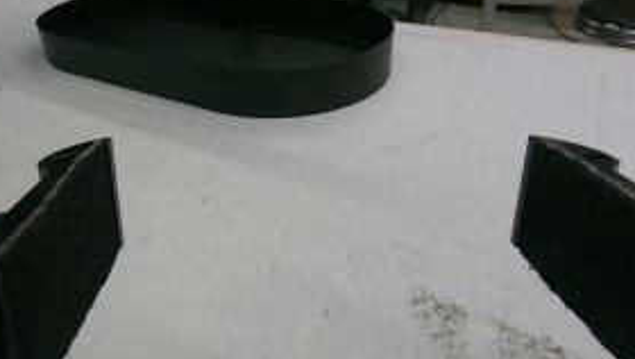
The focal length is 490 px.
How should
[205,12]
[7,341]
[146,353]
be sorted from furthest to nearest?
1. [205,12]
2. [146,353]
3. [7,341]

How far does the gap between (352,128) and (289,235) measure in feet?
0.309

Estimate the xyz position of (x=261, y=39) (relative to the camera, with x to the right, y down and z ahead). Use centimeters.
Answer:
(-4.6, -11.5, 39.9)

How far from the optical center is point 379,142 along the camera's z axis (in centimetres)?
26.1

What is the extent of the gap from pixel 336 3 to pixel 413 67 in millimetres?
89

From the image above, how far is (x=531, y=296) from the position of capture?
176 mm

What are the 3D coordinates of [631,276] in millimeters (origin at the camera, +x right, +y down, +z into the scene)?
(46, 14, 79)

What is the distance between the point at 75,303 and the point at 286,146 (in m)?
0.182

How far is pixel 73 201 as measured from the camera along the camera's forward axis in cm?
7.8

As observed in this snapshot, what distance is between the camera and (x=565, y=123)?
277mm

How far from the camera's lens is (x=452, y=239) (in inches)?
7.81

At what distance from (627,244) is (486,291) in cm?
10.2

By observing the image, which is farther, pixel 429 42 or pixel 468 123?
pixel 429 42

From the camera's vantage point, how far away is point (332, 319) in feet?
0.543

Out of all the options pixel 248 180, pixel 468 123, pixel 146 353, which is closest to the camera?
pixel 146 353

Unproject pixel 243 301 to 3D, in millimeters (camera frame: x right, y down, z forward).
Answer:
(-26, 42, 171)

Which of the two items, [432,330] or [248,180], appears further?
[248,180]

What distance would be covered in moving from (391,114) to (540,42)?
174mm

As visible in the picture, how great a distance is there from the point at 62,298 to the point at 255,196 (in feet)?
0.485

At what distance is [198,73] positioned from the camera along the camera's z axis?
0.282 m

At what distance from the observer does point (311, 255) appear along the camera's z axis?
19.0cm

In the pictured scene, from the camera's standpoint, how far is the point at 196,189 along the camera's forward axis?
22.5 centimetres
